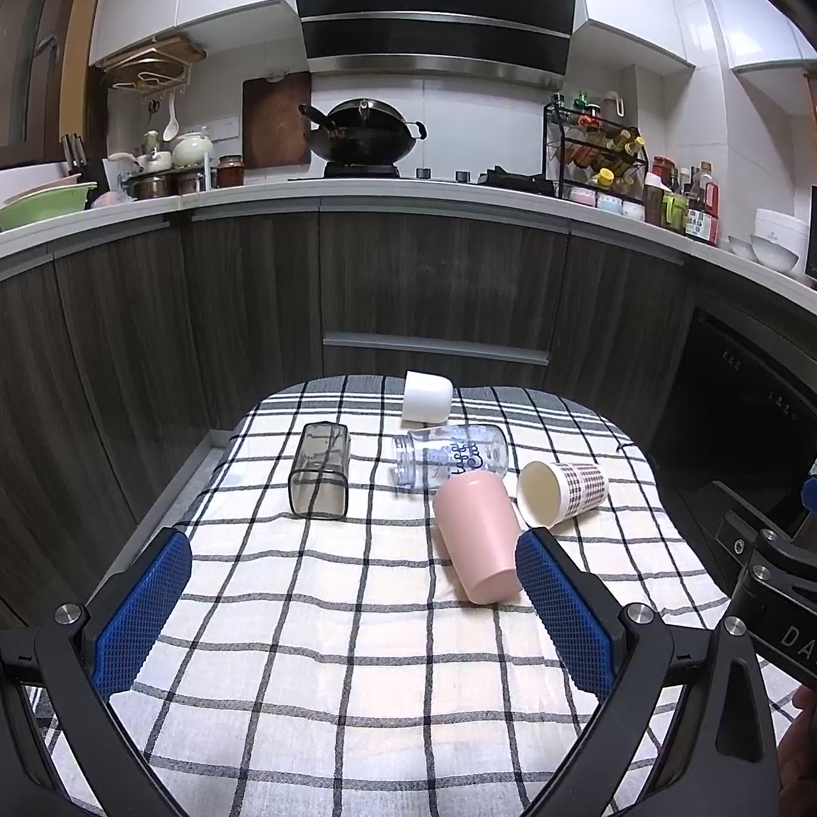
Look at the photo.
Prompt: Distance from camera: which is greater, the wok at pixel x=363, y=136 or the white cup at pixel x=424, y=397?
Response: wok

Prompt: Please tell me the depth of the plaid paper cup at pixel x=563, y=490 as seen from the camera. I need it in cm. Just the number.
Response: 34.5

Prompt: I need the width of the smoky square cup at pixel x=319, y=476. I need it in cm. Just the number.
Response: 5.5

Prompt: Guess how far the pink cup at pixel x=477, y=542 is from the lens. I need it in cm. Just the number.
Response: 30.2

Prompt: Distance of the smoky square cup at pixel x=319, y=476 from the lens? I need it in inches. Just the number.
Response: 14.6

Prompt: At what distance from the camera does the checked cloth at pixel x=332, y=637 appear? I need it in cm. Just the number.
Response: 28.2

